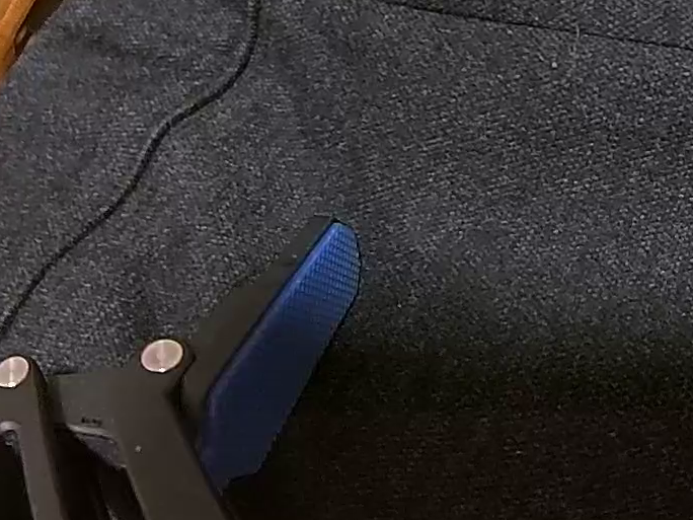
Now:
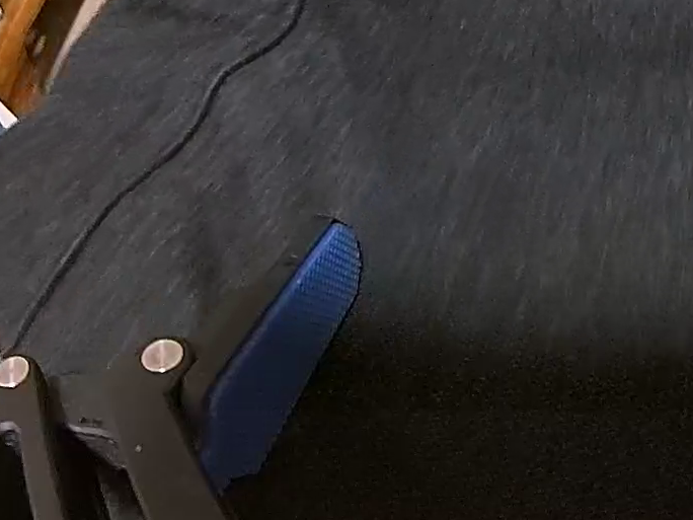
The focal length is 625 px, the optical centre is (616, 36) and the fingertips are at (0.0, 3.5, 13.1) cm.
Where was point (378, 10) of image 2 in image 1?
[332, 62]
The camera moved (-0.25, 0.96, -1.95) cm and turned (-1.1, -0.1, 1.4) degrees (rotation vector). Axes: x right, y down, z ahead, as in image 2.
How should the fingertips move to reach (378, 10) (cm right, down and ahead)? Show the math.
Same point in image 1: (332, 62)
Lens distortion: too large to triangulate
Estimated depth ≈ 13.6 cm
Right of the camera ≈ -5.5 cm
Down from the camera ≈ -0.6 cm
Offset = (right, down, depth) − fingertips = (-5.5, -0.6, 13.6) − (0.0, 3.5, 13.1) = (-5.5, -4.1, 0.5) cm
Would closing now pinch that exact spot? no
